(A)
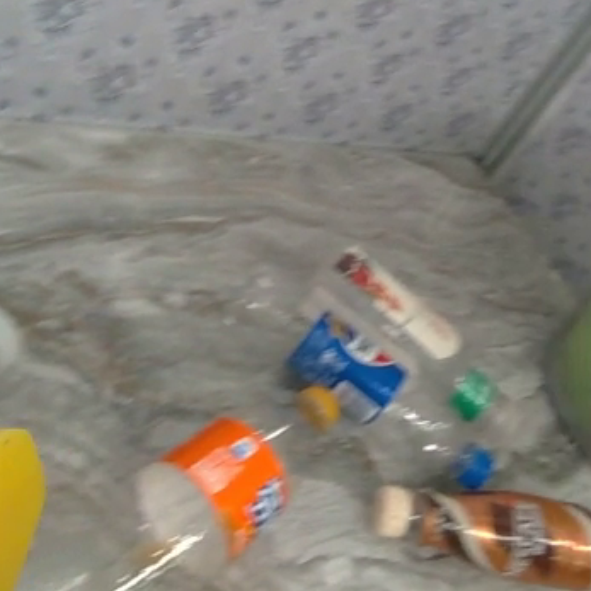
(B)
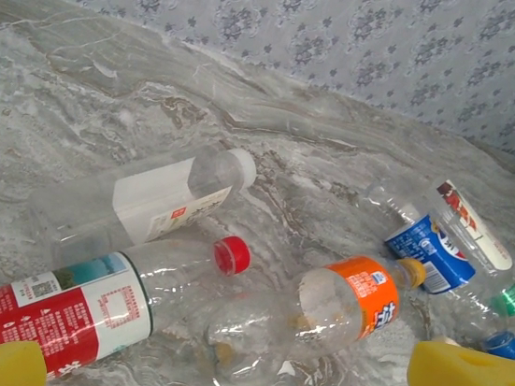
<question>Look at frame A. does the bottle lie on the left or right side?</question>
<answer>right</answer>
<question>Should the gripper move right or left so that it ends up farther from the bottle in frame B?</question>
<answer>right</answer>
